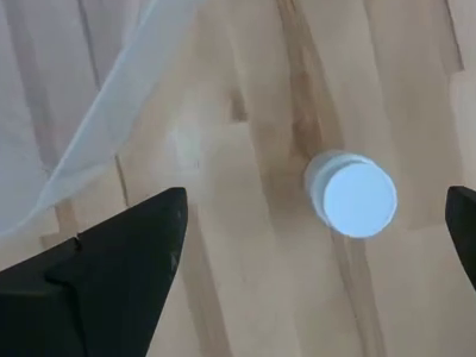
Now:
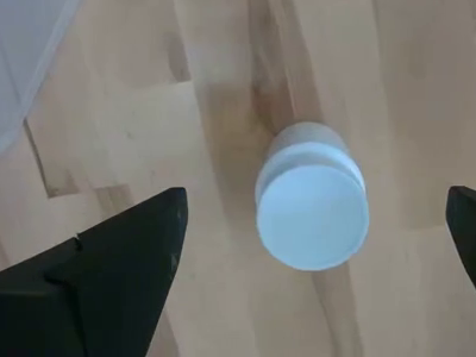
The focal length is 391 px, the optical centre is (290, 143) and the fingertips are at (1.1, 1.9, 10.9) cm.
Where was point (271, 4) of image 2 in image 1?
[306, 66]
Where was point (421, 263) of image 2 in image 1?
[426, 257]
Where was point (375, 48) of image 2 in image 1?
[380, 95]
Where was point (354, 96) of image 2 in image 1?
[367, 130]
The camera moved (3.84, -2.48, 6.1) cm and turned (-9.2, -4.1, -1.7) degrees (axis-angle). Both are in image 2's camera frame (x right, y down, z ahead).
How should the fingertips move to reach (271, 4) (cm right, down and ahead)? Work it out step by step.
Same point in image 1: (306, 66)
Lens distortion: small
Corrected for the turn = (306, 66) rotated by (9.2, 4.1, 1.7) degrees = (339, -2)
Disparity in x = 339 − 271 = 68 px
Pixels from centre = 339 − 290 = 49 px
Depth = (focal length × move right − pixels from centre × move ahead) / disparity = (391 × 3.84 − 49 × 6.1) / 68 = (1501.44 − 298.9) / 68 = 1202.54 / 68 = 17.7 cm
Right of the camera = (x − centre x) × depth / focal length = (271 − 290) × 17.7 / 391 = -0.9 cm
Down from the camera = (y − centre y) × depth / focal length = (4 − 143) × 17.7 / 391 = -6.3 cm
From the fingertips = (right, down, depth) − fingertips = (-0.9, -6.3, 17.7) − (1.1, 1.9, 10.9) = (-2.0, -8.2, 6.8) cm
If I closed now, would that point be between the fingertips? no
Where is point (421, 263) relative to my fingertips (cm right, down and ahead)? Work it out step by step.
Same point in image 1: (426, 257)
Lens distortion: small
Corrected for the turn = (426, 257) rotated by (9.2, 4.1, 1.7) degrees = (450, 198)
Disparity in y = 198 − 263 = -65 px
Pixels from centre = 198 − 143 = 55 px
Depth = (focal length × move down − pixels from centre × move ahead) / disparity = (391 × (-2.48) − 55 × 6.1) / (-65) = (-969.68 − 335.5) / (-65) = -1305.18 / (-65) = 20.1 cm
Right of the camera = (x − centre x) × depth / focal length = (421 − 290) × 20.1 / 391 = 6.7 cm
Down from the camera = (y − centre y) × depth / focal length = (263 − 143) × 20.1 / 391 = 6.2 cm
From the fingertips = (right, down, depth) − fingertips = (6.7, 6.2, 20.1) − (1.1, 1.9, 10.9) = (5.6, 4.3, 9.2) cm
If I closed now, would that point be between the fingertips? no
